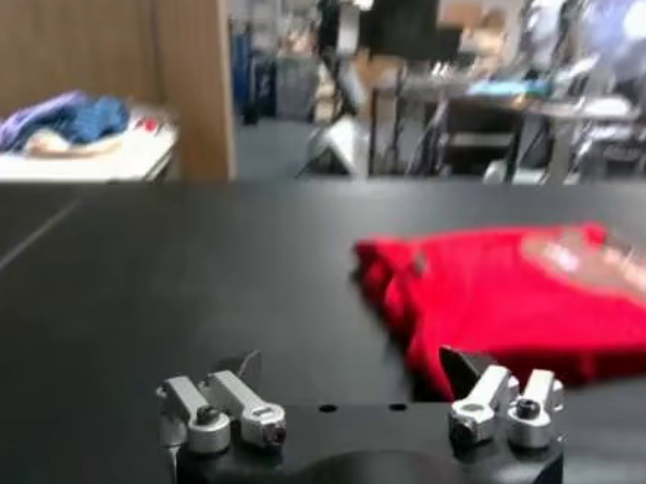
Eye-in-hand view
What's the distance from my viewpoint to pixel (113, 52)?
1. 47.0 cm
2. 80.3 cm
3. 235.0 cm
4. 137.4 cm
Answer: 4. 137.4 cm
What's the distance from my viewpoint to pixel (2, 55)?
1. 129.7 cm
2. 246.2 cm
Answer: 1. 129.7 cm
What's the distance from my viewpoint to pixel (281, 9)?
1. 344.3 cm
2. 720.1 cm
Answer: 2. 720.1 cm
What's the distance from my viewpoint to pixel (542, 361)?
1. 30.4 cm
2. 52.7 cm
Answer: 1. 30.4 cm
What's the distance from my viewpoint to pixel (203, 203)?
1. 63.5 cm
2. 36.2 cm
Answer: 1. 63.5 cm
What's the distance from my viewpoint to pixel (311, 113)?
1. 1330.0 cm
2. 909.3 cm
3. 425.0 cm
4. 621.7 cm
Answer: 4. 621.7 cm
